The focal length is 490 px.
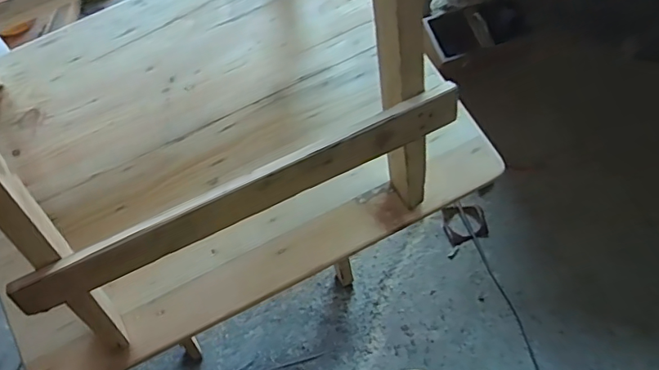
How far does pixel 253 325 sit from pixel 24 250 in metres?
1.007

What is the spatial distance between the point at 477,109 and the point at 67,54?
4.520ft

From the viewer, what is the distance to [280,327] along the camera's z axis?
4.712 feet

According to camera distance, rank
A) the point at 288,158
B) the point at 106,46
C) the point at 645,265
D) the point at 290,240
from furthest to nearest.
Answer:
the point at 645,265 → the point at 106,46 → the point at 290,240 → the point at 288,158

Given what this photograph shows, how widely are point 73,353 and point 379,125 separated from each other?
523mm

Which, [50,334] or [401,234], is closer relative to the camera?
[50,334]

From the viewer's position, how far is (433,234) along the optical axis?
1.624 metres

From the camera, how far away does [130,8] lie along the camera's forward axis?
2.880 ft

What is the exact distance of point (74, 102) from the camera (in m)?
0.778

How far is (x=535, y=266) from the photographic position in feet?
5.484

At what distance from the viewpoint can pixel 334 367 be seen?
141.6cm

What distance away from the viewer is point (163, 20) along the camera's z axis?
85.8cm

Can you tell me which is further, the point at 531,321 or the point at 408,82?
the point at 531,321

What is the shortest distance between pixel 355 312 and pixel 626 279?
2.981 ft

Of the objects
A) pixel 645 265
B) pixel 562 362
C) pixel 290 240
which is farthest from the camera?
pixel 645 265

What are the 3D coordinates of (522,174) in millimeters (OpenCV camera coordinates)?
(640, -28, 1810)

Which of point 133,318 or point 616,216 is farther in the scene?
point 616,216

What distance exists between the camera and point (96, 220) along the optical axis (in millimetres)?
713

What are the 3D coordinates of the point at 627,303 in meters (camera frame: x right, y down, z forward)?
(0.935, 0.389, 1.728)

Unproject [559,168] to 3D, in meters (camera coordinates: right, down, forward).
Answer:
(0.740, -0.045, 1.777)

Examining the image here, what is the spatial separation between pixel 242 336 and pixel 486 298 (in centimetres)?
76.2

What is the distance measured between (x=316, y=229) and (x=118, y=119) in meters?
0.371

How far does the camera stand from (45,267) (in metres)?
0.516
